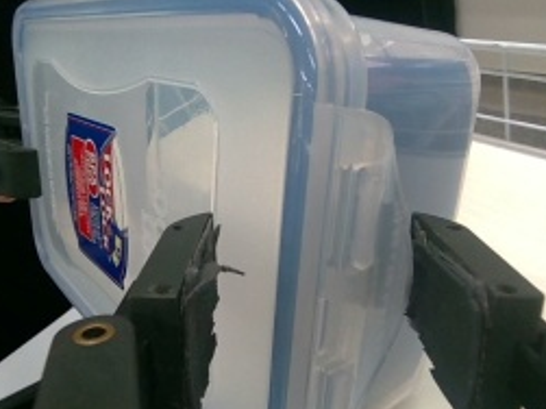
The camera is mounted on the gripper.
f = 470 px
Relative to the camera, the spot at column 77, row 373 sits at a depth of 0.059 m.
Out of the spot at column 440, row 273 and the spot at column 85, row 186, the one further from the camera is the spot at column 85, row 186.
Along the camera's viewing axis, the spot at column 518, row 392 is 0.072 m out.
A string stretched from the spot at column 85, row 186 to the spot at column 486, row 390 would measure 0.190 m.
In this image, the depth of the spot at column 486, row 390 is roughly 0.075 m.
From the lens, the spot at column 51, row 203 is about 0.248 m away.
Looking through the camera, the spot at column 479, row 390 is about 0.075 m away.
